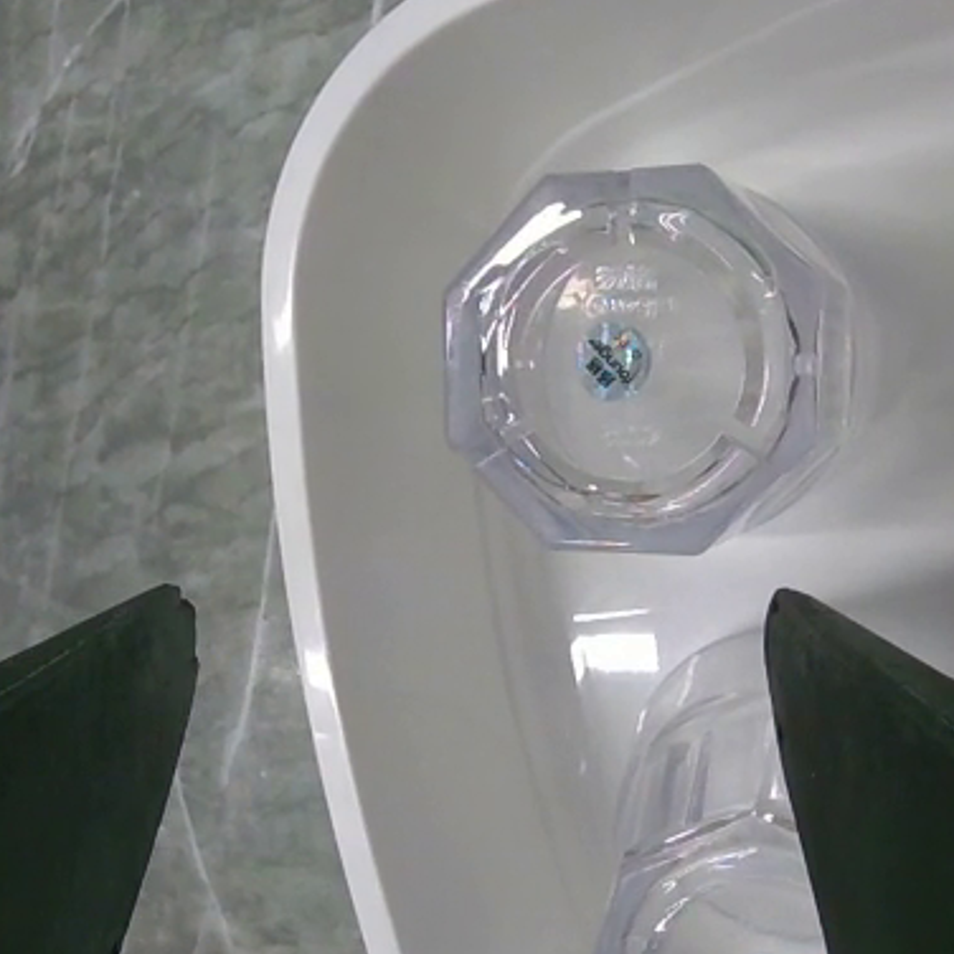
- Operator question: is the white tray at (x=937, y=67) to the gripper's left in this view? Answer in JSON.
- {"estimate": false}
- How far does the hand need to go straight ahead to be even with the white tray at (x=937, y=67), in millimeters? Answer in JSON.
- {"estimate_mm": 128}
